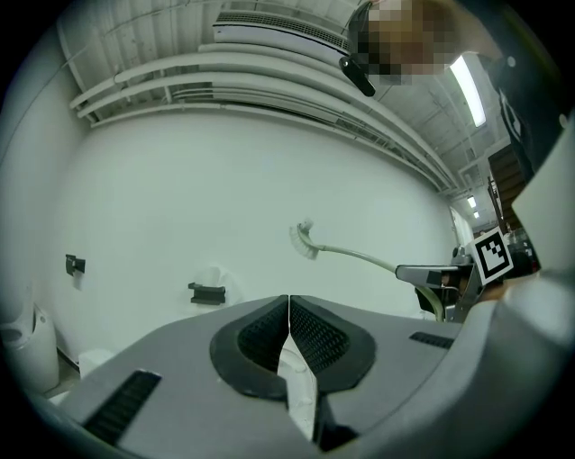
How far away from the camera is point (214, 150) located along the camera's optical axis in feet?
2.810

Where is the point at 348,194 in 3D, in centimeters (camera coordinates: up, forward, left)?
(29.1, 106.0, -50.9)

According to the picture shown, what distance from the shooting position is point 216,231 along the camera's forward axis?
73.4cm

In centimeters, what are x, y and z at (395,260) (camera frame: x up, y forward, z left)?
(-28.4, 102.0, -97.1)

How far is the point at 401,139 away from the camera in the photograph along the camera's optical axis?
44.71 inches

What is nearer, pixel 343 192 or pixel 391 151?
pixel 343 192

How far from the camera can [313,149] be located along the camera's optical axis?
1098mm

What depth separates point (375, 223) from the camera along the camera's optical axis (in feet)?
3.489

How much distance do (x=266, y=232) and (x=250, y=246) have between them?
12.5 cm

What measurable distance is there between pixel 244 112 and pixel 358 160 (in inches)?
48.75

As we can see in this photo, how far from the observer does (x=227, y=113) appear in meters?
0.978

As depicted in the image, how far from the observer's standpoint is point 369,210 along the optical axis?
3.566ft

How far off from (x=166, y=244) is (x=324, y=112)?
1698mm

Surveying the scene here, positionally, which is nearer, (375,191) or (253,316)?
(253,316)

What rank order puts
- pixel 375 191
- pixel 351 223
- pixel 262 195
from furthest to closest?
1. pixel 375 191
2. pixel 351 223
3. pixel 262 195

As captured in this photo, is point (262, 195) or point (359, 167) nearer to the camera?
point (262, 195)

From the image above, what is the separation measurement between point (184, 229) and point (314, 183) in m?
0.943

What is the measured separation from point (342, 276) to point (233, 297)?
69.1cm

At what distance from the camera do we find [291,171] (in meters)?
0.972

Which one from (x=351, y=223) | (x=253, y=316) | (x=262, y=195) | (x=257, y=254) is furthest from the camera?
(x=351, y=223)

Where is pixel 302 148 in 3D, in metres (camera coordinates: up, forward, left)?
(0.698, 1.065, -0.127)

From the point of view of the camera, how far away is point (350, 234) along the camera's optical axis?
0.963 meters
